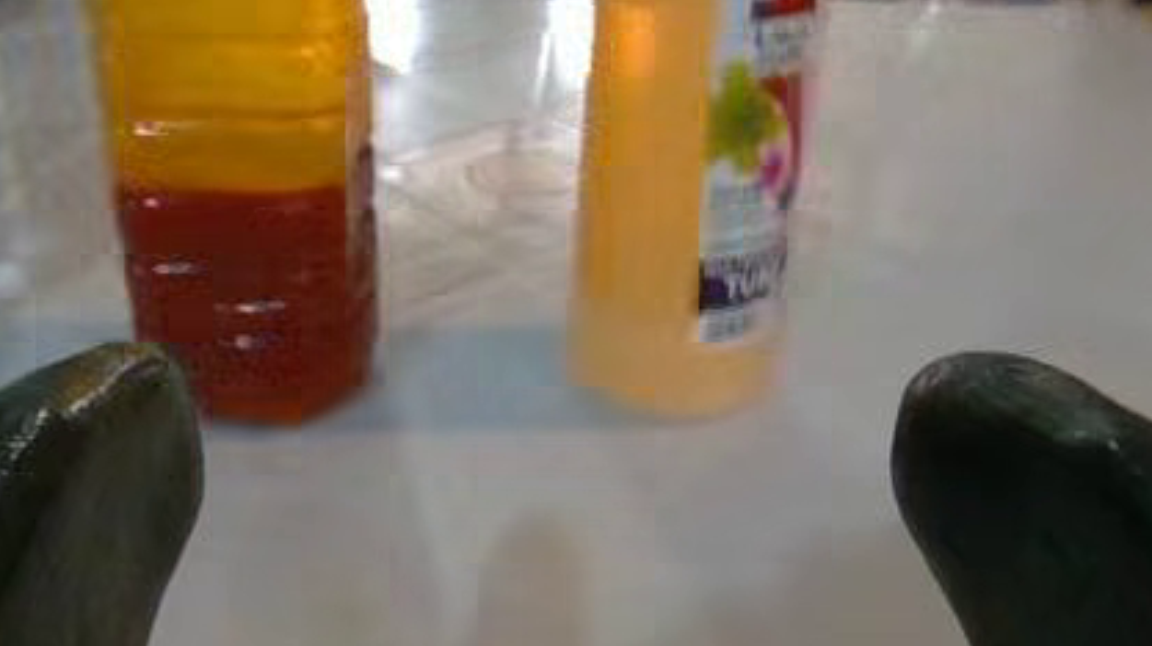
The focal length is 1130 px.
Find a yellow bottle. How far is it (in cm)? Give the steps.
Position in the image: (714, 42)
Endpoints: (594, 34), (820, 53)
Span in the image = √((820 − 594)² + (53 − 34)²) = 227 px
Real span ≈ 5.0 cm
Distance from the camera = focal length × real span ÷ span in the image = 1130 × 5.0 ÷ 227 = 24.9 cm
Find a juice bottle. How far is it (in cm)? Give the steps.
Position in the image: (225, 42)
Endpoints: (98, 57), (365, 40)
Span in the image = √((365 − 98)² + (57 − 40)²) = 268 px
Real span ≈ 5.7 cm
Distance from the camera = focal length × real span ÷ span in the image = 1130 × 5.7 ÷ 268 = 24.0 cm
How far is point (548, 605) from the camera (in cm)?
21.0
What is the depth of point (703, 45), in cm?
24.2
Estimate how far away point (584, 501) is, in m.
0.24
